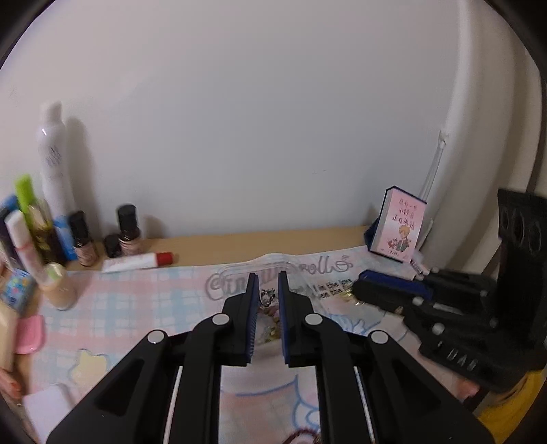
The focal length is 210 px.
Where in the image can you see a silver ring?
(267, 295)

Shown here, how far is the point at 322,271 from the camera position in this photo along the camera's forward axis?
13.96 inches

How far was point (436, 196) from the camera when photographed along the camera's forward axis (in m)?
0.570

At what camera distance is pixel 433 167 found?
0.574m

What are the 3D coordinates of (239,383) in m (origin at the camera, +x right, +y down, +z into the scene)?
(-0.032, 0.160, 0.175)

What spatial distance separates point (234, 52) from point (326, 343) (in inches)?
13.51

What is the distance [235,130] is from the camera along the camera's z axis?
29.8cm

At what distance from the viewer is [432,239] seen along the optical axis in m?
0.546

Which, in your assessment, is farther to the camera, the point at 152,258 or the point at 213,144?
the point at 213,144

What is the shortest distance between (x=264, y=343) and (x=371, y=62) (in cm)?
53.5

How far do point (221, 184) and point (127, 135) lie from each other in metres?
0.178

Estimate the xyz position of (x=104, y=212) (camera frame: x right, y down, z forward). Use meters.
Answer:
(-0.279, -0.029, 0.270)

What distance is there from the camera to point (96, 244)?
0.881 feet

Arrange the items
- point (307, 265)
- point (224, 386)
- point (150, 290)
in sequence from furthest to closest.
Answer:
point (307, 265)
point (150, 290)
point (224, 386)

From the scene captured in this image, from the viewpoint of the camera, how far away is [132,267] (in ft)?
0.825

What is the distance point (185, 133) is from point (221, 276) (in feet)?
0.717

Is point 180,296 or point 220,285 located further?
point 220,285

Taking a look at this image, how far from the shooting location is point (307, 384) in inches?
7.34
